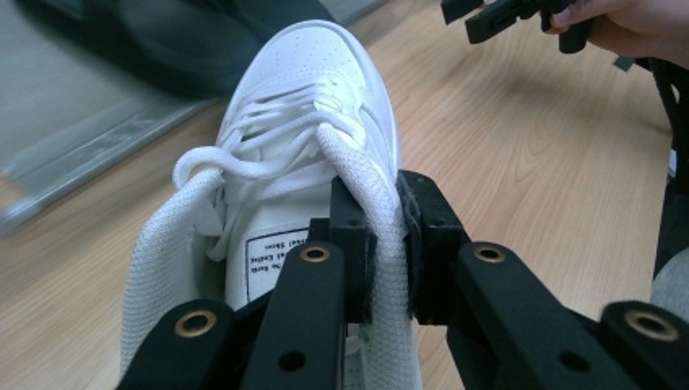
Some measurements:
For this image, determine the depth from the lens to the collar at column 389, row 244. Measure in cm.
8.9

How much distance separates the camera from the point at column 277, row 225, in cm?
12.5

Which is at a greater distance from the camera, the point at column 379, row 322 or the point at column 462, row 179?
point at column 462, row 179

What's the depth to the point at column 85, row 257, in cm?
20.4

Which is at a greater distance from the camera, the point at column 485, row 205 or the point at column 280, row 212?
point at column 485, row 205

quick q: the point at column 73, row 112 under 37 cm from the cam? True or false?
true

